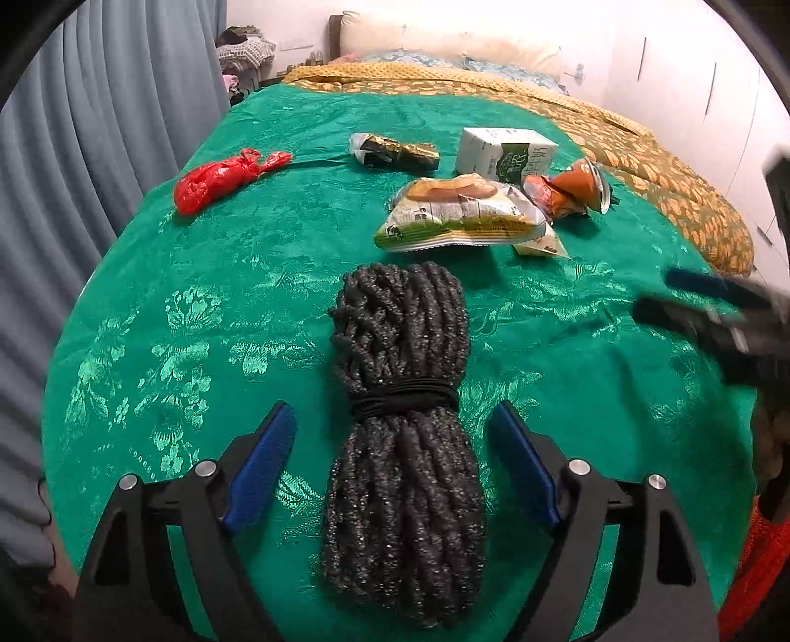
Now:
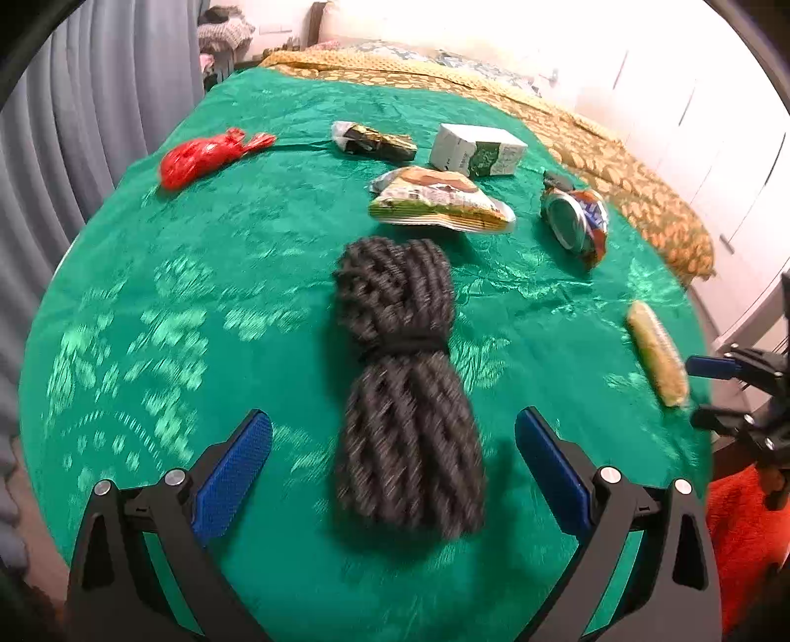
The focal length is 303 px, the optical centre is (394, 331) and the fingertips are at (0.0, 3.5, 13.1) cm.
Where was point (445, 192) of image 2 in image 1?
[456, 204]
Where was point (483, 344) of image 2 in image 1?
[510, 380]
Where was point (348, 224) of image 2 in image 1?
[364, 245]
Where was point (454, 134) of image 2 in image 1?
[478, 138]
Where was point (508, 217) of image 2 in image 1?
[535, 220]
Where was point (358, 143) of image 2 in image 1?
[377, 155]
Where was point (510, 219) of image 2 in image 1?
[538, 222]
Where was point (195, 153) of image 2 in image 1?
[208, 177]
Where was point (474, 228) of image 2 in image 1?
[498, 240]
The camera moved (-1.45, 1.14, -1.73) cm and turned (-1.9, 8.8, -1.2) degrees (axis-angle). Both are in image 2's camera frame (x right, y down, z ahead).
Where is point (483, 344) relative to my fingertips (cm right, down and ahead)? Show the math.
In image 1: (510, 380)
Lens distortion: small
Corrected for the turn = (510, 380) rotated by (1.9, -8.8, 1.2) degrees = (458, 370)
Disparity in y = 370 - 344 = 26 px
Pixels from centre = 370 - 331 = 39 px
Depth = (focal length * move down - pixels from centre * move ahead) / disparity = (303 * 1.14 - 39 * (-1.73)) / 26 = (345.42 - (-67.47)) / 26 = 412.89 / 26 = 15.9 cm
Right of the camera: about 4.8 cm
Down from the camera: about 0.7 cm
From the fingertips = (right, down, depth) - fingertips = (4.8, 0.7, 15.9) - (0.0, 3.5, 13.1) = (4.8, -2.8, 2.8) cm
Between the fingers? no
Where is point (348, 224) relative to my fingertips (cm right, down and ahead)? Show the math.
In image 1: (364, 245)
Lens distortion: small
Corrected for the turn = (364, 245) rotated by (1.9, -8.8, 1.2) degrees = (317, 230)
Disparity in x = 317 - 348 = -31 px
Pixels from centre = 317 - 394 = -77 px
Depth = (focal length * move right - pixels from centre * move ahead) / disparity = (303 * (-1.45) - (-77) * (-1.73)) / (-31) = (-439.35 - 133.21) / (-31) = -572.56 / (-31) = 18.5 cm
Right of the camera: about -2.9 cm
Down from the camera: about -6.8 cm
From the fingertips = (right, down, depth) - fingertips = (-2.9, -6.8, 18.5) - (0.0, 3.5, 13.1) = (-2.9, -10.3, 5.4) cm
Between the fingers? no
